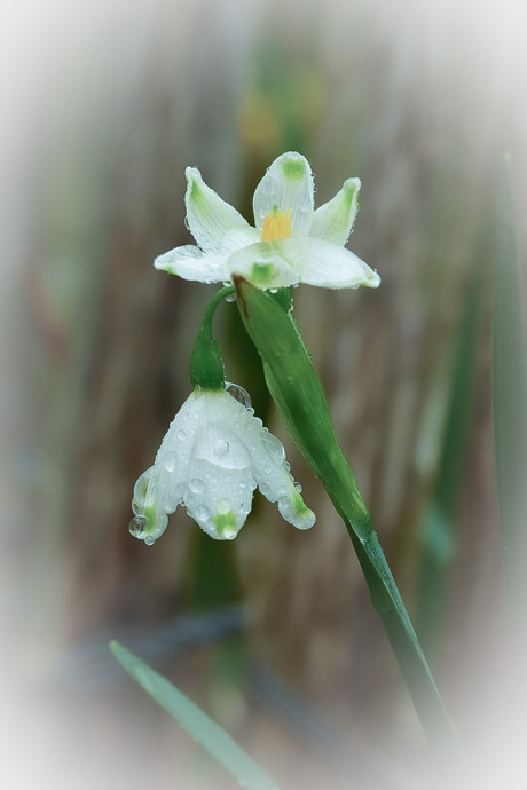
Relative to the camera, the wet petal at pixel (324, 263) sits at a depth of 0.113 m.
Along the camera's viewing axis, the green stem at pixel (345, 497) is 0.117 m out.
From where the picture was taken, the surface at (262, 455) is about 0.123 m away.
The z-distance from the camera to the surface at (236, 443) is 0.123 m.
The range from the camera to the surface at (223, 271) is 0.113 m.
